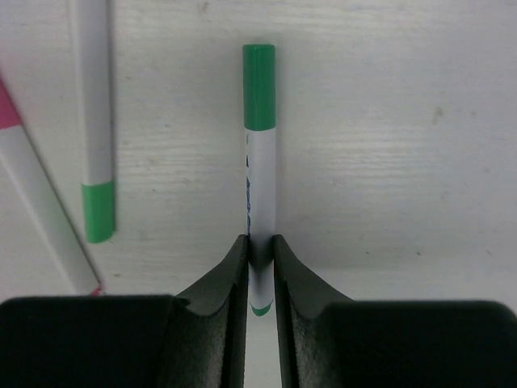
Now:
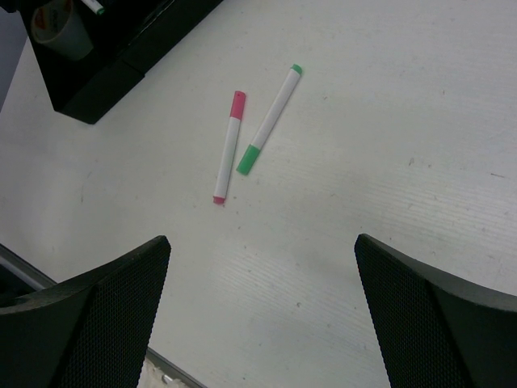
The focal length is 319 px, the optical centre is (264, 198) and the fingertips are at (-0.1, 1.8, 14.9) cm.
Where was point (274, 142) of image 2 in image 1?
[134, 152]
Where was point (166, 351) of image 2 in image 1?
out of view
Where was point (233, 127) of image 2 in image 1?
[17, 151]
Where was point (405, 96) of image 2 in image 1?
out of view
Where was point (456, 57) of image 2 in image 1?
out of view
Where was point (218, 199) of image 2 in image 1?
[90, 294]
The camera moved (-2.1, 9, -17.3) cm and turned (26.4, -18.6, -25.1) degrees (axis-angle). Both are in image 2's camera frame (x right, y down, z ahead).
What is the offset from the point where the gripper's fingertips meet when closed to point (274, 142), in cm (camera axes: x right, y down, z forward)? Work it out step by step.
Match in image 1: (134, 152)
Lens distortion: small
Without the rotation = (134, 152) rotated by (-26.4, 18.6, 25.1) degrees = (240, 270)
Shift in y = 270 − 142 = 128 px
Pixels from centre = 270 − 198 = 72 px
Depth = (focal length × move down − pixels from centre × move ahead) ÷ shift = (319 × 9 − 72 × (-17.3)) ÷ 128 = (2871 − (-1245.6)) ÷ 128 = 4116.6 ÷ 128 = 32.2 cm
Right of the camera = (x − centre x) × depth ÷ focal length = (274 − 264) × 32.2 ÷ 319 = 1.0 cm
Down from the camera = (y − centre y) × depth ÷ focal length = (142 − 198) × 32.2 ÷ 319 = -5.7 cm
From the fingertips = (right, down, depth) − fingertips = (1.0, -5.7, 32.2) − (-0.1, 1.8, 14.9) = (1.1, -7.5, 17.3) cm
Between the fingers? no
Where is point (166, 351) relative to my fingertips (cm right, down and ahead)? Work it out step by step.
Match in image 1: out of view, so can't triangulate
Depth by eye ≈ 33.6 cm
Right of the camera ≈ -10.5 cm
Down from the camera ≈ 16.2 cm
From the fingertips = (right, down, depth) − fingertips = (-10.5, 16.2, 33.6) − (-0.1, 1.8, 14.9) = (-10.4, 14.4, 18.7) cm
Between the fingers? no
